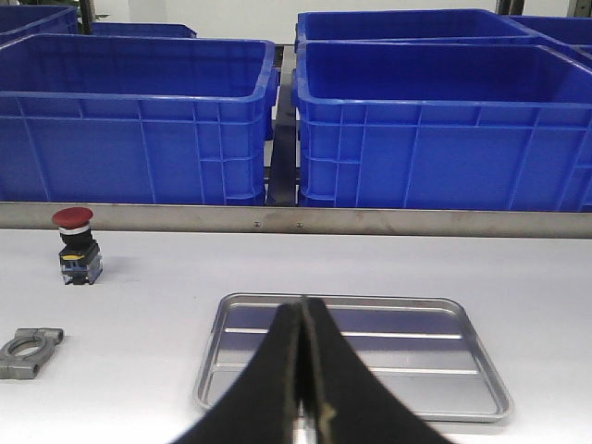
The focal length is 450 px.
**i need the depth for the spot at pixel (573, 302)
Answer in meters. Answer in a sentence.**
The depth of the spot at pixel (573, 302) is 0.463 meters.

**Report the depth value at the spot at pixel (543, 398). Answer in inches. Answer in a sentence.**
Relative to the camera, the spot at pixel (543, 398) sits at a depth of 13.8 inches.

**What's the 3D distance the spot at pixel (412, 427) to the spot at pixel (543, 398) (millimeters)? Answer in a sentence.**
The distance of the spot at pixel (412, 427) from the spot at pixel (543, 398) is about 352 millimeters.

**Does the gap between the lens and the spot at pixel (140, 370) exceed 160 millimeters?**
yes

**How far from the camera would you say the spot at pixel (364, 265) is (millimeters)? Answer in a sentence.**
The spot at pixel (364, 265) has a depth from the camera of 516 millimeters.

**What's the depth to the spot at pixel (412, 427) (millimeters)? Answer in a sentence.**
Measured from the camera, the spot at pixel (412, 427) is 64 millimeters away.

